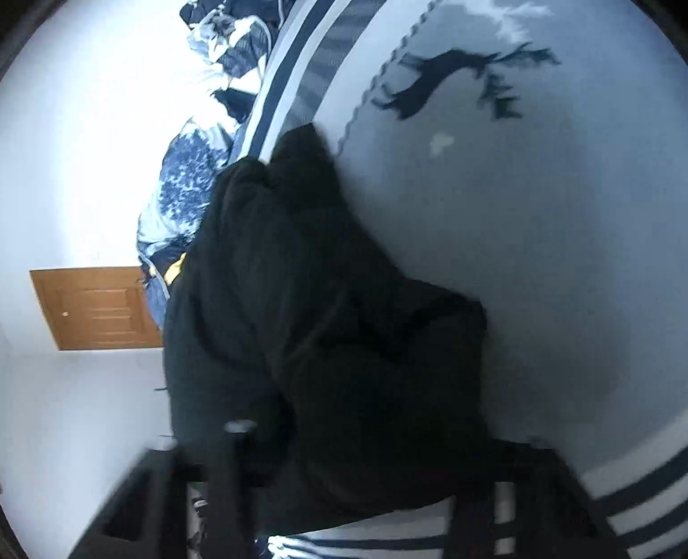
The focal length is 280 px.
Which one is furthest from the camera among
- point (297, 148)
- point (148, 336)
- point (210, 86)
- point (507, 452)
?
point (148, 336)

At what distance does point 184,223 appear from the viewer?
0.765 meters

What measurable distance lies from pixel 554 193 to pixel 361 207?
111mm

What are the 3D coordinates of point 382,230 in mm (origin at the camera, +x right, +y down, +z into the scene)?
(21, -27, 147)

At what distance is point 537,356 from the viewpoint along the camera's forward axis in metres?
0.077

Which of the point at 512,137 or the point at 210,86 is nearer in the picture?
the point at 512,137

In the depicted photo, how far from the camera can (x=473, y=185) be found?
0.100m

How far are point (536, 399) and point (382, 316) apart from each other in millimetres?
68

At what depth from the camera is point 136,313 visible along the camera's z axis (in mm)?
1978

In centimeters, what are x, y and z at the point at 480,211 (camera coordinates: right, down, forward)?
(5.4, -2.8, 9.8)

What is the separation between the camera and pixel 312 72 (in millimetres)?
245

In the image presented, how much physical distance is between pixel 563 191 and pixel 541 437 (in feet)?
0.290

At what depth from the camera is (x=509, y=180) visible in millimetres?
87

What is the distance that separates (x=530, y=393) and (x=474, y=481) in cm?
4.0

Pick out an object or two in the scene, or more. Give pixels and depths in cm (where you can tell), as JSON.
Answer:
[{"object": "blue-patterned quilt", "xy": [187, 187], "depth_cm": 66.0}, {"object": "door", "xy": [96, 308]}, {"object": "dark garment", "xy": [326, 327]}]

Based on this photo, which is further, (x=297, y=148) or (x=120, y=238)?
(x=120, y=238)

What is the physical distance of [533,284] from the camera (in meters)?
0.080

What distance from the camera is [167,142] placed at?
56.1 cm
